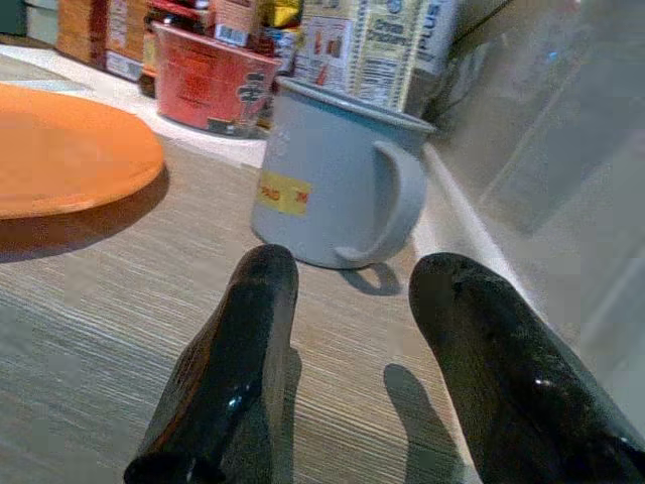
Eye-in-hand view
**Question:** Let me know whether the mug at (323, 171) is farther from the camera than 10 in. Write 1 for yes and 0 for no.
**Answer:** 0

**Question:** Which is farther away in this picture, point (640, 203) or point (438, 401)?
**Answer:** point (438, 401)

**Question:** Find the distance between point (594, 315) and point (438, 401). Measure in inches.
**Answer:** 2.1

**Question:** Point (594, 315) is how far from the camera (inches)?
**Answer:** 4.5

